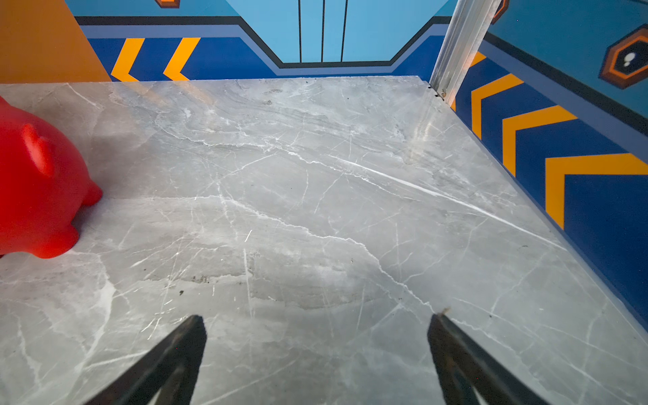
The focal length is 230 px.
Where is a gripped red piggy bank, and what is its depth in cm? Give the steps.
Location: (48, 186)
Endpoints: (51, 125), (51, 257)
Span in pixels = 257 - 125 = 132 px
Real span ≈ 9.6 cm
Depth = focal length * real span / span in pixels = 230 * 9.6 / 132 = 16.7 cm
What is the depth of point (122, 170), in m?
0.245
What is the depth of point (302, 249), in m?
0.194
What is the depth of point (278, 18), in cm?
35.4
